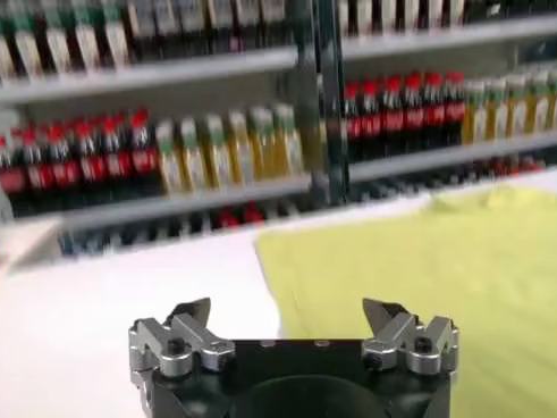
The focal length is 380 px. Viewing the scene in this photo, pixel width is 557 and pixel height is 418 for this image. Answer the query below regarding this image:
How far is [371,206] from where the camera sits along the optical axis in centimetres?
64.1

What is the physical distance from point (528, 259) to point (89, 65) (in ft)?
3.397

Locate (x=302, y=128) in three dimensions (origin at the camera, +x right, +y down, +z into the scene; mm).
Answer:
(70, -238, 1125)

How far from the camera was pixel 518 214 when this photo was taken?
55.0cm

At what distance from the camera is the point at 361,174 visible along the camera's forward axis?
1.146 m

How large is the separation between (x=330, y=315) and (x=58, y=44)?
0.977 meters

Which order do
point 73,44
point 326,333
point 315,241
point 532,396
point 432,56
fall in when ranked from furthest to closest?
point 432,56 > point 73,44 > point 315,241 > point 326,333 > point 532,396

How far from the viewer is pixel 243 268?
486mm

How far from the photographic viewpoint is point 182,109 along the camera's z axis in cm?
131.8

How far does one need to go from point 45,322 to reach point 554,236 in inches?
24.54

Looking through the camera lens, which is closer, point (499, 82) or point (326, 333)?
point (326, 333)

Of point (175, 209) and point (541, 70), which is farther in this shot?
point (541, 70)

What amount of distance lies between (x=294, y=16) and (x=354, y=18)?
0.189m

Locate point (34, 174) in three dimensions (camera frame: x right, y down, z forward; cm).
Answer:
(-66.1, -9.4, 98.3)

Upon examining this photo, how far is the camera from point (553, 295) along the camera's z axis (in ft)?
1.216

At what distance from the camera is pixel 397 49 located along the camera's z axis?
1100 millimetres

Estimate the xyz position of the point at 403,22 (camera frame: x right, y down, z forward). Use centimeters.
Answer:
(36.3, -54.4, 110.9)

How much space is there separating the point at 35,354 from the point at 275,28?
971 millimetres

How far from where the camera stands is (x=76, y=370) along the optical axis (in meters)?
0.333

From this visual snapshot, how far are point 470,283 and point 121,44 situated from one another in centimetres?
96.5

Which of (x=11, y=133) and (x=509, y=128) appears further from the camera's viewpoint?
(x=509, y=128)

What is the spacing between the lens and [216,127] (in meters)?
1.065

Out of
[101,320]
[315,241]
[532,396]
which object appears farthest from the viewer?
[315,241]
